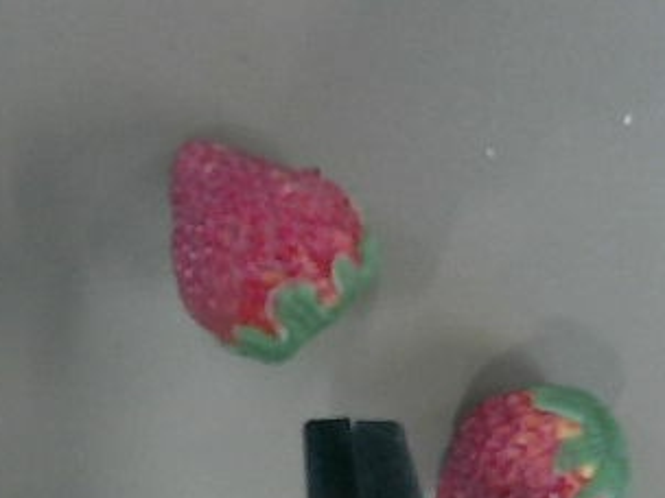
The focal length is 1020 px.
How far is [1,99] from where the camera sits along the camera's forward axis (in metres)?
0.157

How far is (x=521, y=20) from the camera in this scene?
16.9 centimetres

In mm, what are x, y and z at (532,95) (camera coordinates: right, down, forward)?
(34, -26, 176)

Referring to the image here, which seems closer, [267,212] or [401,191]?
[267,212]

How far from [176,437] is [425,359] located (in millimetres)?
50

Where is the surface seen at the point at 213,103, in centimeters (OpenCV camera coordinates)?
(-1.9, -2.3, 16.4)

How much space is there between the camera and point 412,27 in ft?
0.544

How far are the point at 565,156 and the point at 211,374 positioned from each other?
0.246 ft

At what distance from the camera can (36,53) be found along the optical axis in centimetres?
15.4

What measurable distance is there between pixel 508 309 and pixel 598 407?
2.5 cm

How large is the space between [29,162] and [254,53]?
0.132 feet

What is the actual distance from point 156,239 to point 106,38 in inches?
1.41

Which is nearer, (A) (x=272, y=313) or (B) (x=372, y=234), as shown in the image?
(A) (x=272, y=313)

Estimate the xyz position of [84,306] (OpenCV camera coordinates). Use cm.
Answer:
(-4.3, 1.0, 17.7)

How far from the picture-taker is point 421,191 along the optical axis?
0.592 ft

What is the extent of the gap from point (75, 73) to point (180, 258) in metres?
0.034

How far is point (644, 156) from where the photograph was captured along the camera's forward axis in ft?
0.613

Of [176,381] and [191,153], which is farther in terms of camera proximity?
[176,381]

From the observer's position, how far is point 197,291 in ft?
0.540

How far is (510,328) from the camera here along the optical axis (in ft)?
0.653

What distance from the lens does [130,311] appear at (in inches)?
7.04
